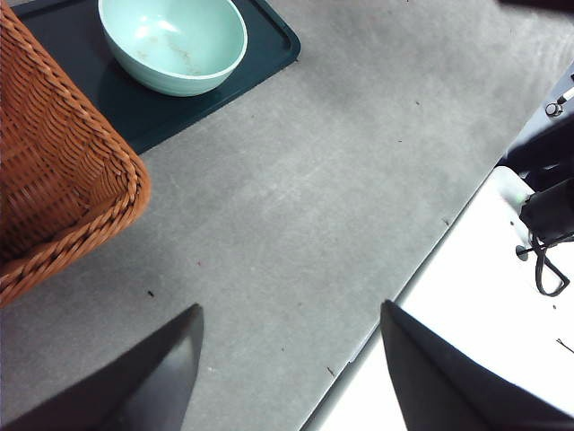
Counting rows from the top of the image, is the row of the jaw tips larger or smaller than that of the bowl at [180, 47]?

Larger

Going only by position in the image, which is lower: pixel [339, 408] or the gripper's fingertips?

Pixel [339, 408]

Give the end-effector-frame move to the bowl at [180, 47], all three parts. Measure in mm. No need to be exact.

Left 111mm, up 85mm and forward 325mm

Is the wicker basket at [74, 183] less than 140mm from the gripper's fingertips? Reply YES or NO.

NO

